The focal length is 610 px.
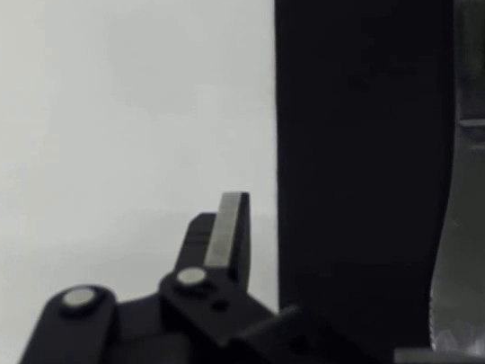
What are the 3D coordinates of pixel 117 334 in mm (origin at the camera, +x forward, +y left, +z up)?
(110, 21, -26)

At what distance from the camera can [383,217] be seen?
18.2 centimetres

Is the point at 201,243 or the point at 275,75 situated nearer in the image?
the point at 201,243

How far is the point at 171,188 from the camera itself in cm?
19.1

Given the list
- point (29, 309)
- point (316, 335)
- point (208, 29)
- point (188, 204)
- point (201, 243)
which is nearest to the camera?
point (316, 335)

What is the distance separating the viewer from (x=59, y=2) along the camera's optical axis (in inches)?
6.79

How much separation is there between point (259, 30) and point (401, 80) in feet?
0.136

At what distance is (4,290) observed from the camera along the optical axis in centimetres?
21.7

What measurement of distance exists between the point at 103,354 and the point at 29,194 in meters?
0.111

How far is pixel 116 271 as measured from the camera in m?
0.206

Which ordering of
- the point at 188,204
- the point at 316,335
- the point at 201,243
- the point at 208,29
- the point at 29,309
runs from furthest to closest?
the point at 29,309, the point at 188,204, the point at 208,29, the point at 201,243, the point at 316,335

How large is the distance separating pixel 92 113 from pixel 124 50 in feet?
0.073

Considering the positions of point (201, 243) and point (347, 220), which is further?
point (347, 220)

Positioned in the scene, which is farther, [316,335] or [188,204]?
[188,204]

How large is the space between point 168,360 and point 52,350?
0.072ft

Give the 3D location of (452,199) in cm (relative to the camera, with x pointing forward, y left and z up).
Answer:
(17.5, -6.1, -0.5)

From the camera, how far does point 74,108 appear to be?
185 mm

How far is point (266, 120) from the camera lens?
0.579 feet

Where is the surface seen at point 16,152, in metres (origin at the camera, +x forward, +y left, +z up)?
(0.194, 0.068, 0.009)

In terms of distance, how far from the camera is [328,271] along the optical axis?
7.59 inches

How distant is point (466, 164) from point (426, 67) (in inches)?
1.20

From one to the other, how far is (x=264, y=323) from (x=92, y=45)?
109mm

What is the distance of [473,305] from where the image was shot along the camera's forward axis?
188 mm
